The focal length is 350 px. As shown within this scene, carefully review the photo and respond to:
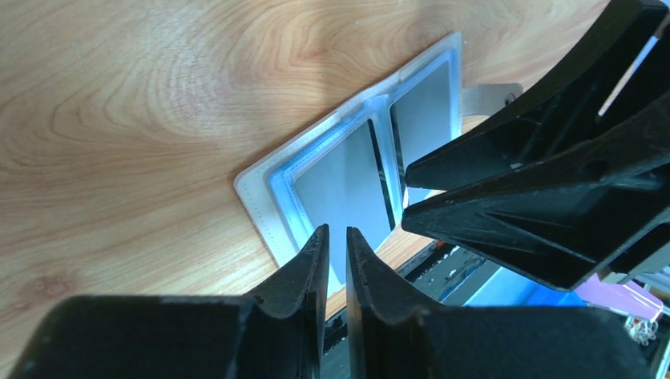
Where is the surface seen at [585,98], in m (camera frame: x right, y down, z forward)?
(0.107, -0.039, 0.145)

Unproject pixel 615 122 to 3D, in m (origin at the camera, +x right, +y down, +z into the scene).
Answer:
(0.118, -0.028, 0.142)

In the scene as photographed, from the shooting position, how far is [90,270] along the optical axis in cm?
12.1

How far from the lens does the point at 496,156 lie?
172 mm

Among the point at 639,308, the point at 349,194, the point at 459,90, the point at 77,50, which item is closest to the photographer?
the point at 77,50

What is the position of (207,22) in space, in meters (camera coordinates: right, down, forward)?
(-0.042, -0.055, 0.115)

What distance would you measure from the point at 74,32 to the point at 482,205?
5.90 inches

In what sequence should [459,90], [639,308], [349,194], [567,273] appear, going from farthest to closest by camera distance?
[639,308] > [459,90] > [349,194] > [567,273]

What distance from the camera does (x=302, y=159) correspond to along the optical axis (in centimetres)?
15.7

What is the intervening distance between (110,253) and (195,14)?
0.088 meters

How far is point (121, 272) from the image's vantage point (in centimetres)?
12.9

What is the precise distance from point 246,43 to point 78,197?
7.6 cm

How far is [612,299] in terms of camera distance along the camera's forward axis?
711 mm

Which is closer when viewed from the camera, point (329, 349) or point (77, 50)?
point (77, 50)

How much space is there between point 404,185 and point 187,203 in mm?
132

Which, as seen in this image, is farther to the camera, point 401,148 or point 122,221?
point 401,148

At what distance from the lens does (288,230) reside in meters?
0.171

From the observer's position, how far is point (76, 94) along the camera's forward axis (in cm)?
10.0

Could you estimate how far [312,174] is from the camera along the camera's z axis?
16.4 centimetres

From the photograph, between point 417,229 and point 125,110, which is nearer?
point 125,110

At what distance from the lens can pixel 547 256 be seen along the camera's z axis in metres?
0.157

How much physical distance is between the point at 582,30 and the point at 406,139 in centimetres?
27.8

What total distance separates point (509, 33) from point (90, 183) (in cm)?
26.9
